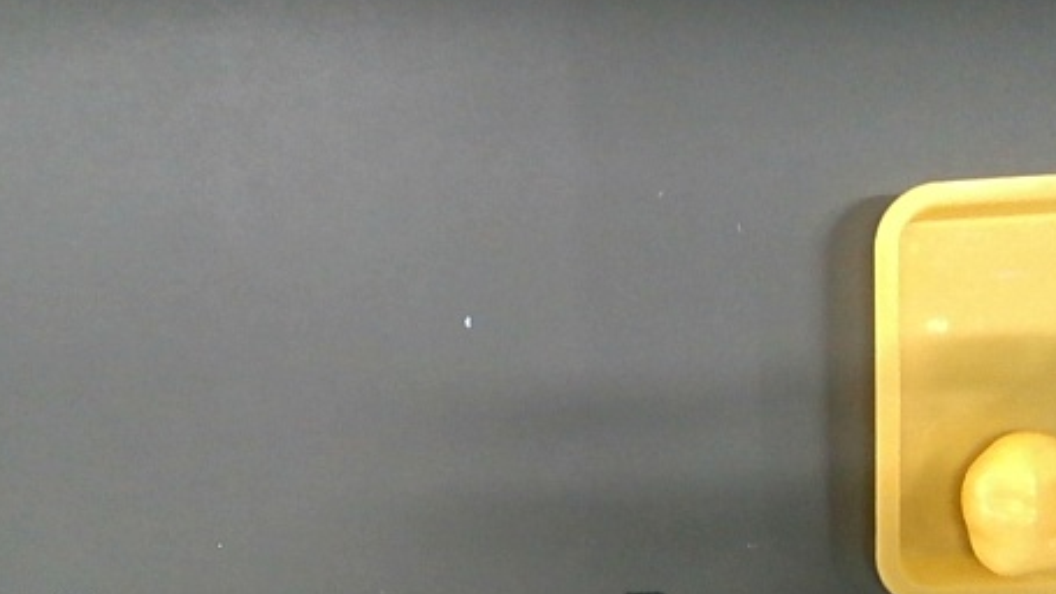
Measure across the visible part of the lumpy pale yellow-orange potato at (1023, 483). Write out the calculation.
Actual size ≈ 8.5 cm
Edges: (1023, 432), (1023, 574)
Size in the image = 574 - 432 = 142 px
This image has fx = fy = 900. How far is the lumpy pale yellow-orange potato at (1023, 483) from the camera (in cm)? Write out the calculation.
Distance from the camera = focal length * actual size / size in the image = 900 * 8.5 / 142 = 53.9 cm
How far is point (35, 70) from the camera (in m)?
0.553
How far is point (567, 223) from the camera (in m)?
0.558
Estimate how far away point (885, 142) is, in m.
0.548
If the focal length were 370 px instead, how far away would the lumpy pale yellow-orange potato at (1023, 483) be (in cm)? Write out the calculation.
Distance from the camera = focal length * actual size / size in the image = 370 * 8.5 / 142 = 22.1 cm
